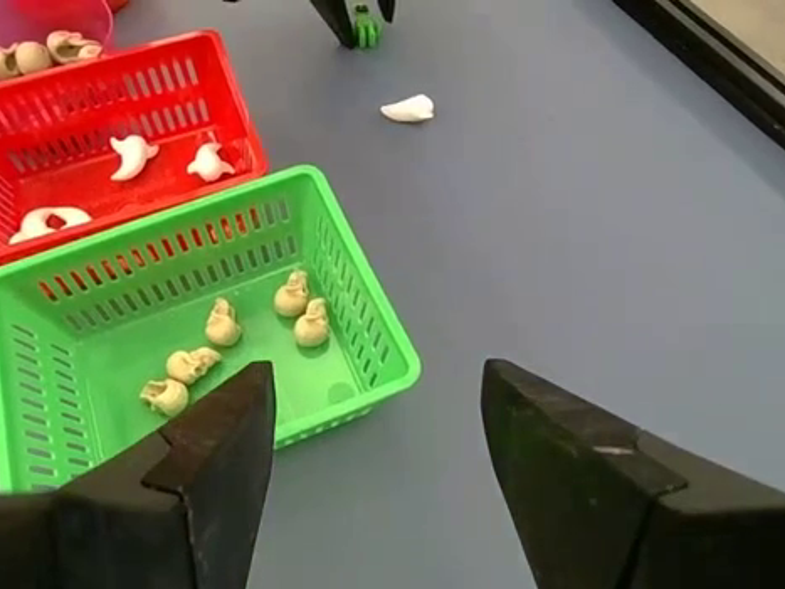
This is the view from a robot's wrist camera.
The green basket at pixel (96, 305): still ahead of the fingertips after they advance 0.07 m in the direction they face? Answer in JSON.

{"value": true}

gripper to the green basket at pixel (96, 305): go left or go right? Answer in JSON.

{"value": "left"}

